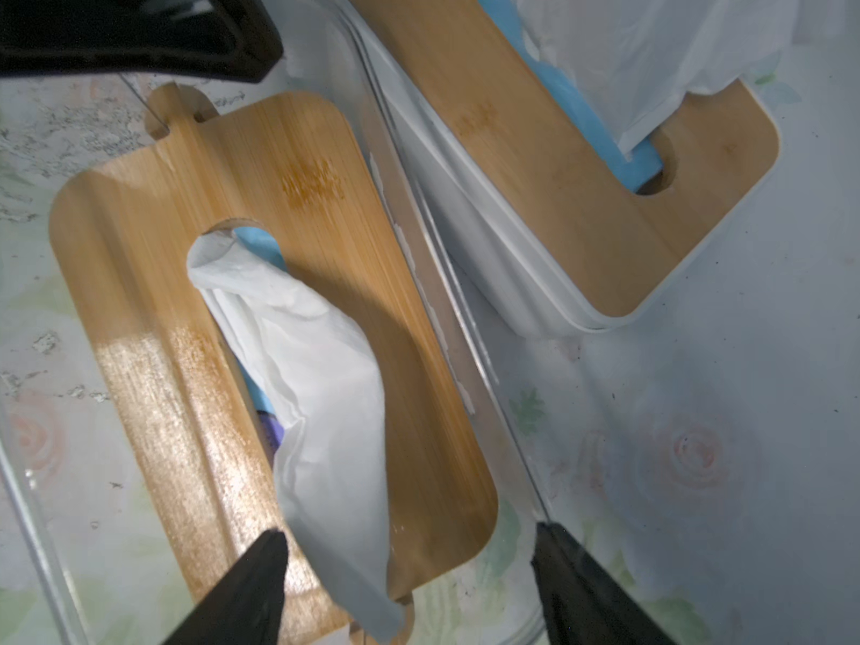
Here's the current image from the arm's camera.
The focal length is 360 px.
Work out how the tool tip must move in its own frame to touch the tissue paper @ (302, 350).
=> Left by 1.3 inches, up by 1.3 inches and forward by 1.5 inches.
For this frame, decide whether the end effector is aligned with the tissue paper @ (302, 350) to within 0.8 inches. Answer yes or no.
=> No.
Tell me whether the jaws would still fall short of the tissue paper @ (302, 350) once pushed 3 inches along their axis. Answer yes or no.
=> No.
